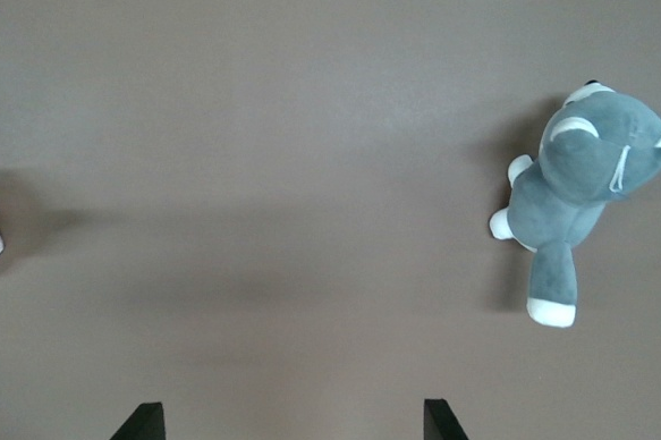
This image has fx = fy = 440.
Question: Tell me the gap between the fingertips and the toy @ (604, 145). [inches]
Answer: 16.2 in

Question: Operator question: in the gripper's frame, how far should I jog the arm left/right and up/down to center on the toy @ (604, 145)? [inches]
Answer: 11.2 in to the right, 5.0 in up

